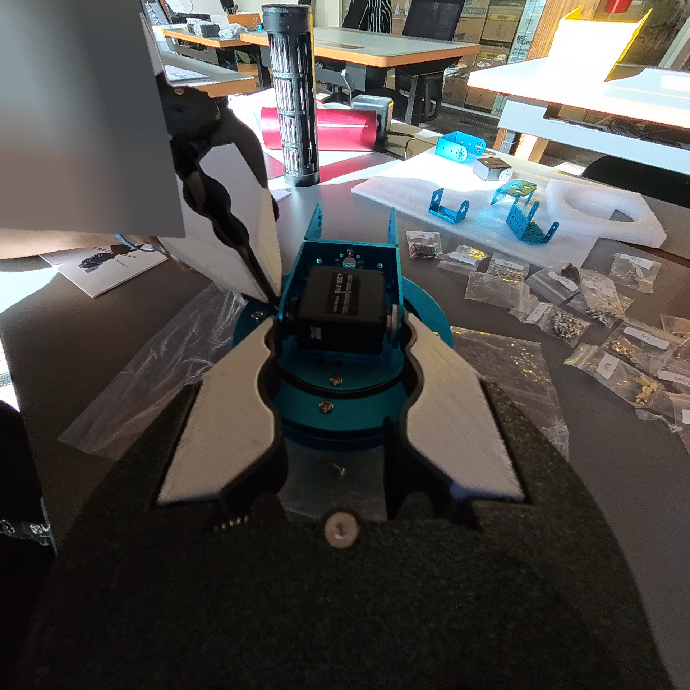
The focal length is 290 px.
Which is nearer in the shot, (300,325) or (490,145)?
(300,325)

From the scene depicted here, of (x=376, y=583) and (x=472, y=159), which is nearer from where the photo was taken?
(x=376, y=583)

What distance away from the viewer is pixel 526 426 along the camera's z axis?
0.249 feet

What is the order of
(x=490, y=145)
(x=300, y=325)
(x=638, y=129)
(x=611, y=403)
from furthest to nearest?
(x=490, y=145) → (x=638, y=129) → (x=611, y=403) → (x=300, y=325)

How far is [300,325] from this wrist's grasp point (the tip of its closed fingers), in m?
0.027

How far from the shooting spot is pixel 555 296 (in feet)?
0.950

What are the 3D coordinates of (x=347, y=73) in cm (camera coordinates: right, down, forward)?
(1.3, -131.8, 140.7)

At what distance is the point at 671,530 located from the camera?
166 millimetres

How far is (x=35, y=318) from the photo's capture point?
26.4 cm

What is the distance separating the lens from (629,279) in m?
0.308

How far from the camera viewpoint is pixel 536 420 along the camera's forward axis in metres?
0.207

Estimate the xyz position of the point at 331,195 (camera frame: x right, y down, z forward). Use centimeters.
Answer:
(-2.0, -22.0, 42.7)

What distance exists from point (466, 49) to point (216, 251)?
210.4 cm

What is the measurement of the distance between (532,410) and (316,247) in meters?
0.191

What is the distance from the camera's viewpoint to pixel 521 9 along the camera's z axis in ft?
9.297

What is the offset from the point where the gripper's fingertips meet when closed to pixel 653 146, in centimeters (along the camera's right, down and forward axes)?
(88.1, -55.3, 67.4)

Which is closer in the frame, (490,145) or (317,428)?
(317,428)

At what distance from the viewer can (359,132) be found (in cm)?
50.3

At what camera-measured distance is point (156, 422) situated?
0.253 ft

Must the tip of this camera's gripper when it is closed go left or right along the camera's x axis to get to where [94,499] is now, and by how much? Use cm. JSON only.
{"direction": "left", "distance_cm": 5.1}

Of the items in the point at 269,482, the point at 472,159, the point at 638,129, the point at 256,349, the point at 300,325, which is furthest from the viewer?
the point at 638,129

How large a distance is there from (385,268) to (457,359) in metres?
0.094

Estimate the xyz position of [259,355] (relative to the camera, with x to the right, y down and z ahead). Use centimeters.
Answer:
(-3.0, 0.4, 10.3)

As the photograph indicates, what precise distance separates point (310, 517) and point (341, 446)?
6.6cm

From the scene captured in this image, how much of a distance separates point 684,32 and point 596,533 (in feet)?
21.505

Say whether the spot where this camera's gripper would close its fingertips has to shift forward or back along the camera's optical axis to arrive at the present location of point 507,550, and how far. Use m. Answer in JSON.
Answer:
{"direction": "back", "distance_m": 0.100}

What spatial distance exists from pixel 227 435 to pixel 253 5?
25.011 feet
